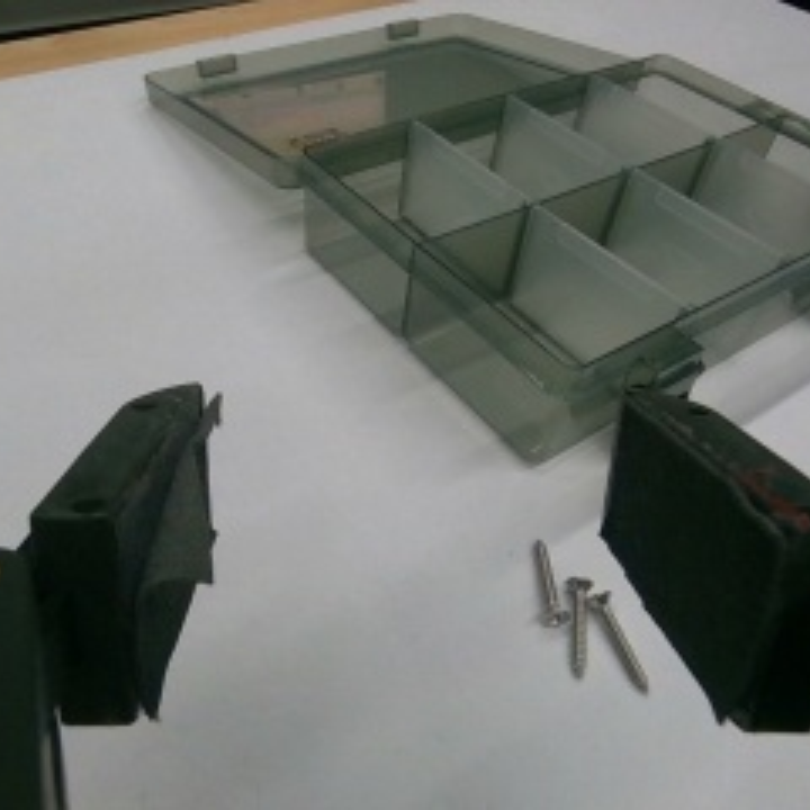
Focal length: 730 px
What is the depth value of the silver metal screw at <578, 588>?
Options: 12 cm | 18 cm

18 cm

